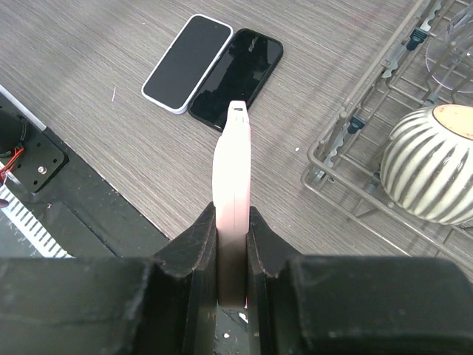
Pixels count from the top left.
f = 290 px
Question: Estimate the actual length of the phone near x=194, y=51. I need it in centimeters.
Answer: 15.1 centimeters

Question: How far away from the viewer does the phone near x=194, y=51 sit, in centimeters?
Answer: 40.8 centimeters

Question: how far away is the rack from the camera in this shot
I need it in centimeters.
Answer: 36.6 centimeters

